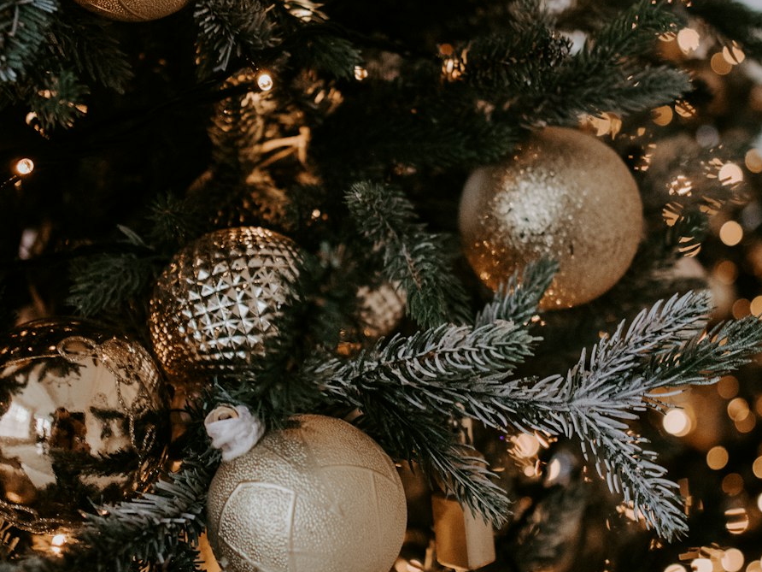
the pine branch at (x=408, y=252)_width: 32mm
viewer distance to the shiny gold bauble at (x=307, y=517): 452mm
